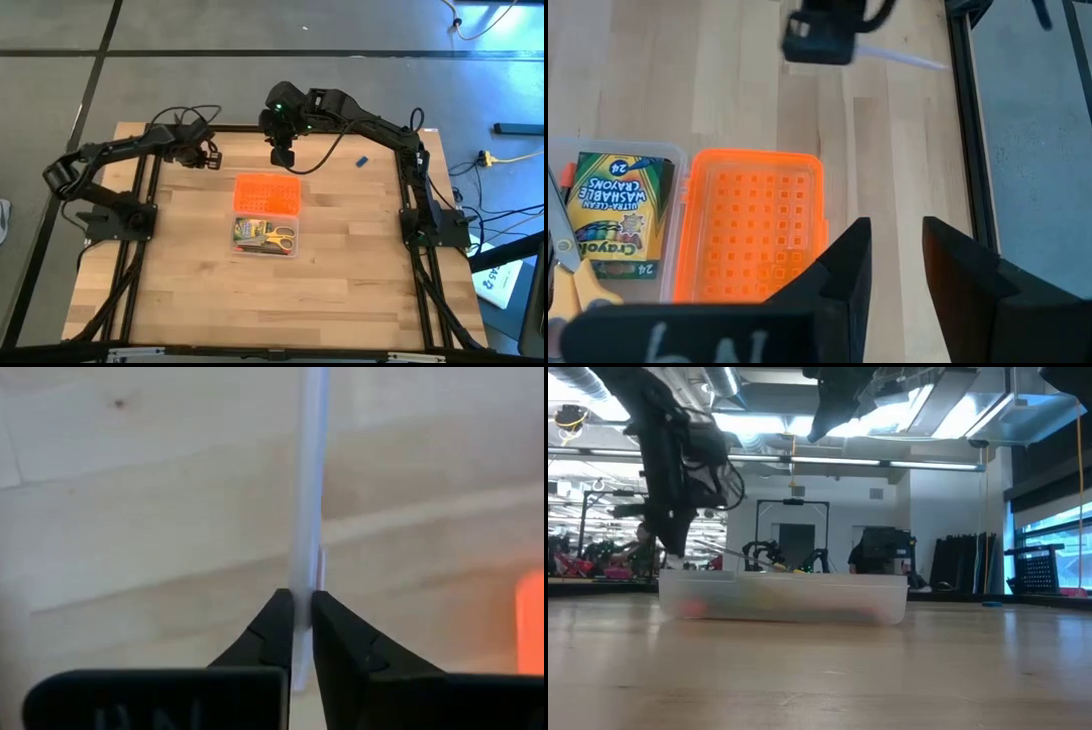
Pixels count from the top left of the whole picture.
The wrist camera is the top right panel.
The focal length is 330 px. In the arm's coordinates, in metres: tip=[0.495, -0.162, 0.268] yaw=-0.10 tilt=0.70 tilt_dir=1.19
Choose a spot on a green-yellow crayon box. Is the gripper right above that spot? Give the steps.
Green-yellow crayon box: at (620, 214)
Spot straight below the gripper: (818, 270)
Error right in the picture ~ -0.185 m
Error up in the picture ~ 0.046 m
Picture right, in the arm's axes = (cos(yaw), sin(yaw)) = (cos(-0.10), sin(-0.10)) = (0.995, -0.100)
Picture up, in the arm's axes = (-sin(yaw), cos(yaw)) = (0.100, 0.995)
Move = error right * picture right + error up * picture up = -0.185 * (0.995, -0.100) + 0.046 * (0.100, 0.995) = (-0.179, 0.064) m
Target = tip + move = (0.495, -0.162) + (-0.179, 0.064) = (0.316, -0.098) m
Distance to move = sqrt((-0.179)**2 + 0.064**2) = 0.190 m
Lined up (within 0.02 m)? 0.190 >= 0.02, so no
